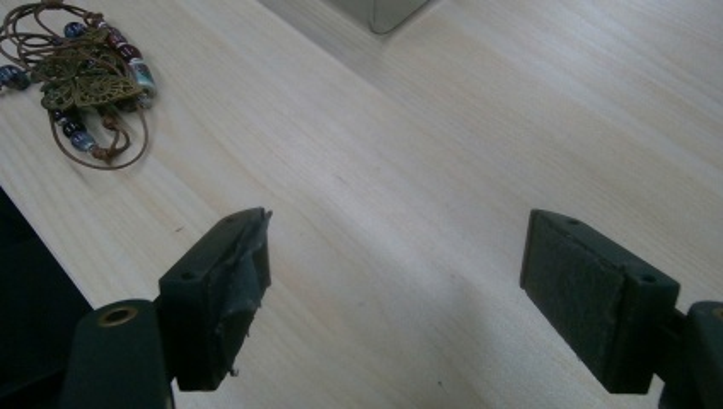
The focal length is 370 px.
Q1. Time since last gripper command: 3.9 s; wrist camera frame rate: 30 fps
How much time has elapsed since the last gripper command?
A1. 3.9 s

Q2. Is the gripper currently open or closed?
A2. Open

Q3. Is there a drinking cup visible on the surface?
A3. No

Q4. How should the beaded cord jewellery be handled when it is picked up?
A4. Gently, without snagging the cords

Q5. Depth-wise, which is further back, the surface at [536, 329] or the surface at [242, 183]?
A5. the surface at [242, 183]

